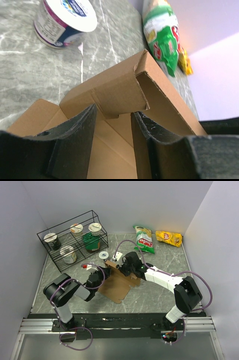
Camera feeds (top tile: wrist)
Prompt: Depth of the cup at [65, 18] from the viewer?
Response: 0.163 meters

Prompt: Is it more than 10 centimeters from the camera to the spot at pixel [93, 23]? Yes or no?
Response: yes

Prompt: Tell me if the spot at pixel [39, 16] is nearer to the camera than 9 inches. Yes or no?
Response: yes

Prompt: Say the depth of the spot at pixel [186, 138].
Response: 0.035 meters

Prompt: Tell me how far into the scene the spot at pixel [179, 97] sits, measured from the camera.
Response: 0.145 meters

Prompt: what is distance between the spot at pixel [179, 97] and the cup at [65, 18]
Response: 0.151 meters

